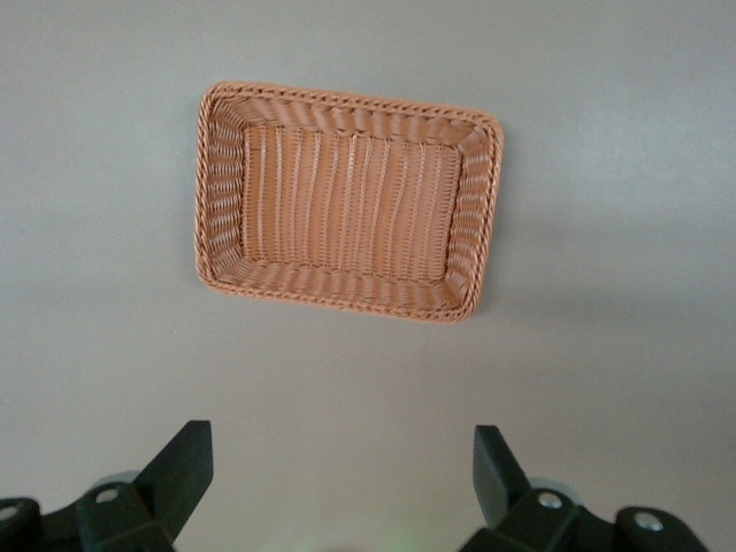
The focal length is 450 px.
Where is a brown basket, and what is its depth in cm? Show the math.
Location: (351, 201)
Endpoints: (196, 183), (491, 219)
Apparent size = sqrt((491 - 196)^2 + (219 - 183)^2) = 297 px
Actual size ≈ 33.7 cm
Depth = focal length * actual size / apparent size = 450 * 33.7 / 297 = 51.1 cm
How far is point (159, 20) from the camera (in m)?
0.522
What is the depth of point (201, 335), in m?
0.602
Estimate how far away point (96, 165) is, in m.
0.562
